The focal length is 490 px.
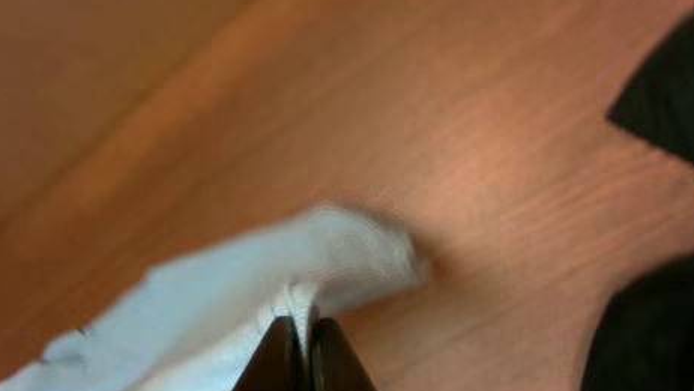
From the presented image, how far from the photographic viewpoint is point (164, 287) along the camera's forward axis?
58.9 centimetres

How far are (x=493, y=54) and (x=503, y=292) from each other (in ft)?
0.748

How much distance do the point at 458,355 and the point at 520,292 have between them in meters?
0.081

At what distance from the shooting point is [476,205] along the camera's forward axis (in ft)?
1.565

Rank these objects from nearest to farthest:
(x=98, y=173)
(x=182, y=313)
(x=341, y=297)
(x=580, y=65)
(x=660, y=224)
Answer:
1. (x=660, y=224)
2. (x=580, y=65)
3. (x=341, y=297)
4. (x=182, y=313)
5. (x=98, y=173)

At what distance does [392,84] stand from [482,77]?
0.299 feet

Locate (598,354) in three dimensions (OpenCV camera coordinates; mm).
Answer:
(203, 128, 421)

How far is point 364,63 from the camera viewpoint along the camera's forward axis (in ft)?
1.757

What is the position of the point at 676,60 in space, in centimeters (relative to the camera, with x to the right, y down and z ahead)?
(27.8, -11.4, 42.9)

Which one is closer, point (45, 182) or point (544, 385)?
point (544, 385)

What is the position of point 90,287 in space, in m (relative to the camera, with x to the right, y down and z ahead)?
(-0.345, 0.125, 0.635)

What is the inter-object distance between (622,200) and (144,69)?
53.9cm

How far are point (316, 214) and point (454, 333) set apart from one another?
181 millimetres

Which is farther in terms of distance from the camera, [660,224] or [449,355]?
[449,355]

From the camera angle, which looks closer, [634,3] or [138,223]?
[634,3]

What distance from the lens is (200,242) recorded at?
582 millimetres

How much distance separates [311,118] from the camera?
21.65 inches

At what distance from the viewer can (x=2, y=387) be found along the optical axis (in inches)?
26.08

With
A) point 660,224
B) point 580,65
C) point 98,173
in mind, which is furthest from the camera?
point 98,173

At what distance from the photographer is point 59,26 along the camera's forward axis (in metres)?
0.469

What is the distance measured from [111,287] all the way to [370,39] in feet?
1.489

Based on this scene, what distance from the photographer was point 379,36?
0.533 metres

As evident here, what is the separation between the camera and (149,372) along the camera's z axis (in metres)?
0.583
